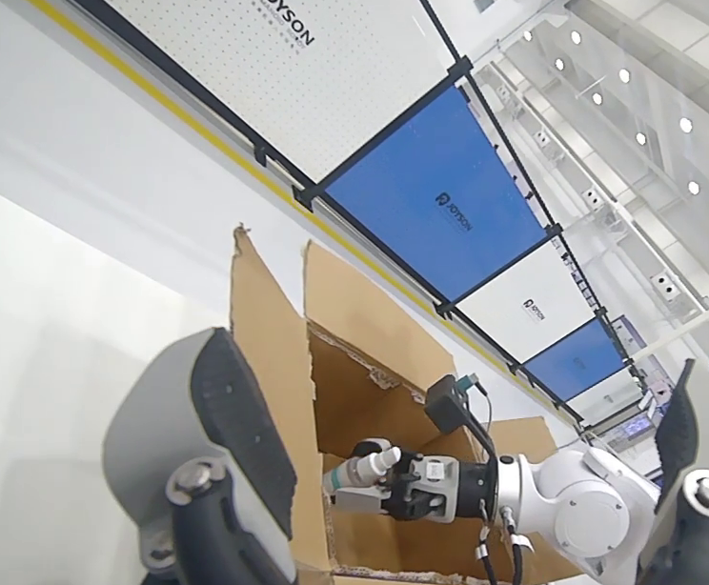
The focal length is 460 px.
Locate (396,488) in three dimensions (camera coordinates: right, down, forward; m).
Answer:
(0.038, 0.188, 0.423)

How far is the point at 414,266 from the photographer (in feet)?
10.900

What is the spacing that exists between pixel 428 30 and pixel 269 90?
799mm

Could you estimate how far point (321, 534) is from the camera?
0.304m

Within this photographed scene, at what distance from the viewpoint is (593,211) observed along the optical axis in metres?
6.570

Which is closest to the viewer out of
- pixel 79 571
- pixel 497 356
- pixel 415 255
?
pixel 79 571

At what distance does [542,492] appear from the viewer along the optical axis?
40.0 cm

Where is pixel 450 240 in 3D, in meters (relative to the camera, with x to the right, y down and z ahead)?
(0.666, -0.370, 3.194)

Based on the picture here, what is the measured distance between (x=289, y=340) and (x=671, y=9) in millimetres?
8058

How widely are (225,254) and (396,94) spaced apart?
4.062 feet

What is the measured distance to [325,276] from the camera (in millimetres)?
520

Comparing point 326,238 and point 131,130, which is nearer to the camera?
point 131,130

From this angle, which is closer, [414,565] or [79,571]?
[79,571]

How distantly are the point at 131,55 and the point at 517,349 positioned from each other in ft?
11.851

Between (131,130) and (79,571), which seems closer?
(79,571)

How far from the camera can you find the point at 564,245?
3.371m

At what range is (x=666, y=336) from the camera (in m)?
5.852

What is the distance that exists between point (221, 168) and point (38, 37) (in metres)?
0.712

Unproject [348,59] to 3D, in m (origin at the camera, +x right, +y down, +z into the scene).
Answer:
(-0.024, -1.085, 2.279)

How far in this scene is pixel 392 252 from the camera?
125.80 inches

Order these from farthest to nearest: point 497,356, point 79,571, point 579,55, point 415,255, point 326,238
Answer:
1. point 579,55
2. point 497,356
3. point 415,255
4. point 326,238
5. point 79,571

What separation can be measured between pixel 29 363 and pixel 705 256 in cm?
795.1

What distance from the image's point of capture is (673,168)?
21.471 ft
